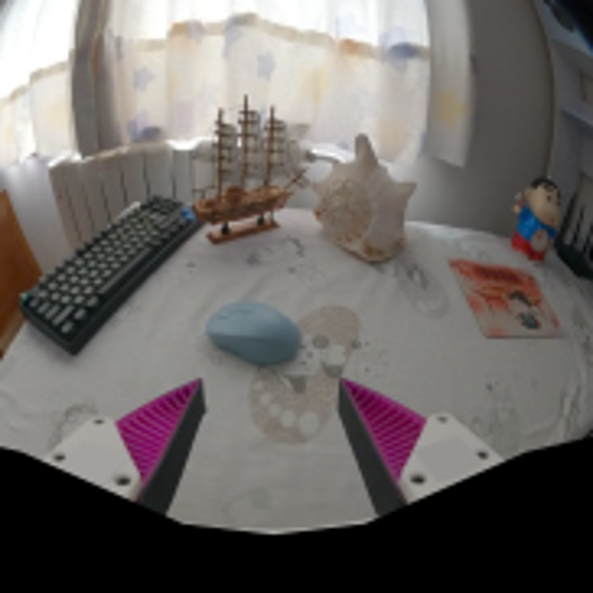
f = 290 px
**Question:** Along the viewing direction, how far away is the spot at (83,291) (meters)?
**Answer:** About 0.276 m

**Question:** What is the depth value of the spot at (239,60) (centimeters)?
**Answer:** About 46.8 cm

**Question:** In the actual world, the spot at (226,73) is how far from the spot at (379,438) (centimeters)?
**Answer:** About 72.5 cm

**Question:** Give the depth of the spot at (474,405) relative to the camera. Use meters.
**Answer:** About 0.259 m

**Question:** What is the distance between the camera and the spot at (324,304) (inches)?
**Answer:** About 14.4 in

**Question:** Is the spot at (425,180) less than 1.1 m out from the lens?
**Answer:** Yep

